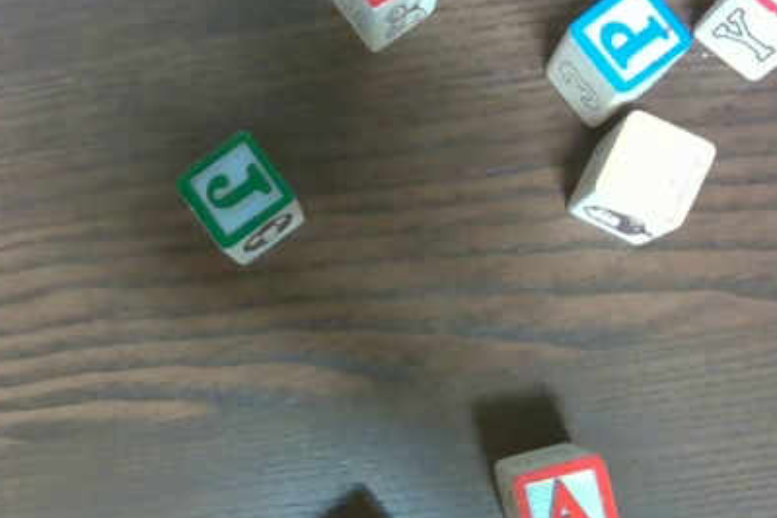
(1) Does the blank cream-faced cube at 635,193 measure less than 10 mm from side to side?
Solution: No.
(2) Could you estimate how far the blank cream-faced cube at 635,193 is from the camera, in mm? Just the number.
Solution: 202
